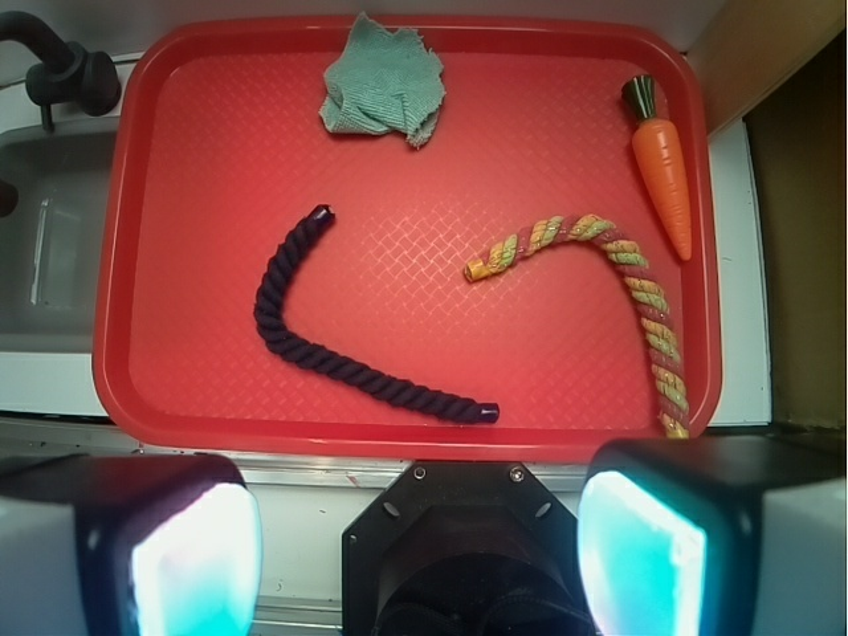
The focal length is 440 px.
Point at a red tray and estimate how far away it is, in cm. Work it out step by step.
Position in the image: (145, 199)
Endpoints: (105, 233), (714, 243)
Apparent size = sqrt((714 - 105)**2 + (243 - 233)**2) = 609 px
Actual size ~ 41.4 cm
Distance from the camera = focal length * actual size / apparent size = 440 * 41.4 / 609 = 29.9 cm
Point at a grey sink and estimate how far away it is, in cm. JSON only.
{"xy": [47, 264], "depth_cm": 31.9}
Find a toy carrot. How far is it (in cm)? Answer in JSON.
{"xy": [660, 159], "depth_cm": 27.8}
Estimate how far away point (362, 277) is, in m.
0.30
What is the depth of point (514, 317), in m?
0.29
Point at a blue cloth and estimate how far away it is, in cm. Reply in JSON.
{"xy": [383, 92], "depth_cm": 30.1}
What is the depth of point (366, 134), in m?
0.31
